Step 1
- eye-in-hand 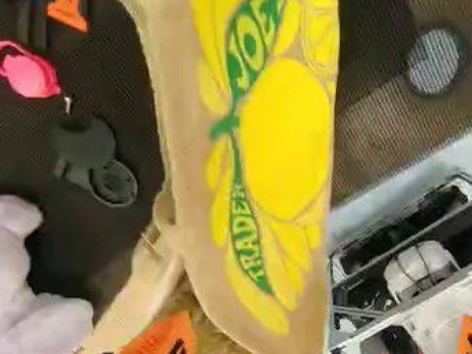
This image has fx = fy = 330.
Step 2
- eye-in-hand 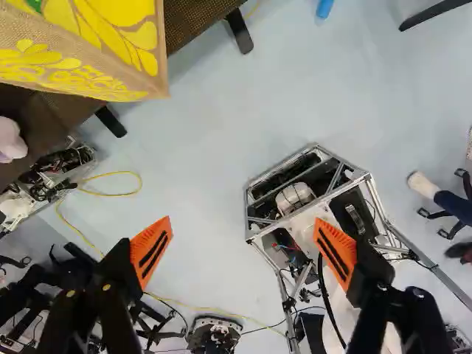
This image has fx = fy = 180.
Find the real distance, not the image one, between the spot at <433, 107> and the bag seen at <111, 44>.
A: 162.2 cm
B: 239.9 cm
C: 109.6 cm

A

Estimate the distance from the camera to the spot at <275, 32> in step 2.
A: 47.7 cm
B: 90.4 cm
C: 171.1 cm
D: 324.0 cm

B

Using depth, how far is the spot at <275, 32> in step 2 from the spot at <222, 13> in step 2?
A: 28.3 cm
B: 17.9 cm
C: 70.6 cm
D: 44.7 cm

C

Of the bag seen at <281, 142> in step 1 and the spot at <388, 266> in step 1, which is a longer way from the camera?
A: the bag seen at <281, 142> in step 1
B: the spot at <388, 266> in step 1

B

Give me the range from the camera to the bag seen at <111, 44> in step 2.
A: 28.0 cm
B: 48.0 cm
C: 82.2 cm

A

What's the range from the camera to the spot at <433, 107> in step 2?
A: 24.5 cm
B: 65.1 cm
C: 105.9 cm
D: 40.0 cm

C

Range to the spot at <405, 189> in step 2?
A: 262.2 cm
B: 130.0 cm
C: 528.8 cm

B

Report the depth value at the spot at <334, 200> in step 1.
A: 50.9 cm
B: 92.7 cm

A

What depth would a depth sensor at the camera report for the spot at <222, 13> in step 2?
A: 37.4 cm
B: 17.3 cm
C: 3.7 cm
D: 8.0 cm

A

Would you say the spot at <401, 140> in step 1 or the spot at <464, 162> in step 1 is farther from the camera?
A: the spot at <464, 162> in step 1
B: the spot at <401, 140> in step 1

A

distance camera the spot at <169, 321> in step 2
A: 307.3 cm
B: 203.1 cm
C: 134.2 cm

B

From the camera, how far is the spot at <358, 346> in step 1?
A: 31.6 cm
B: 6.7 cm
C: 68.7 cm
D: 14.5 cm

C

